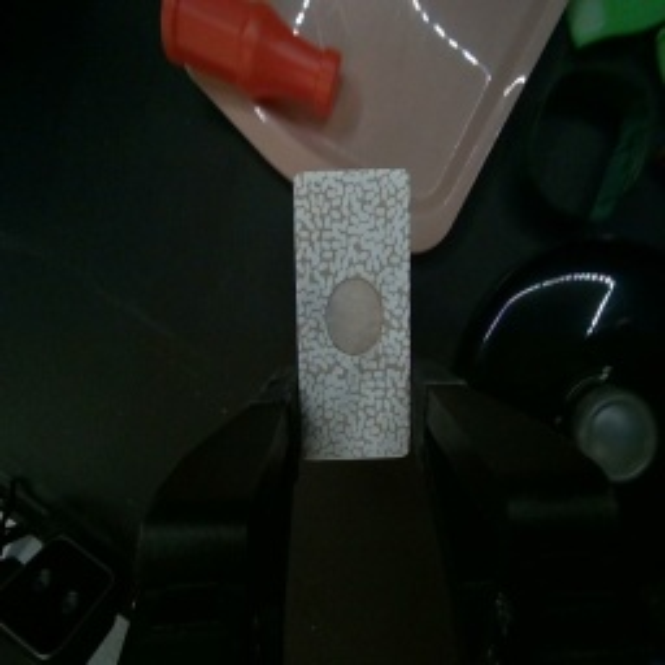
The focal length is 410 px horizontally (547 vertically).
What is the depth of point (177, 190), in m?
0.214
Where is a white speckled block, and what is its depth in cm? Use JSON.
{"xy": [351, 307], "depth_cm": 12.2}
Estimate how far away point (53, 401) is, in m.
0.240
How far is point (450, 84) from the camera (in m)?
0.176
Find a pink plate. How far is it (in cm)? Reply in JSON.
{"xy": [463, 125], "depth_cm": 17.6}
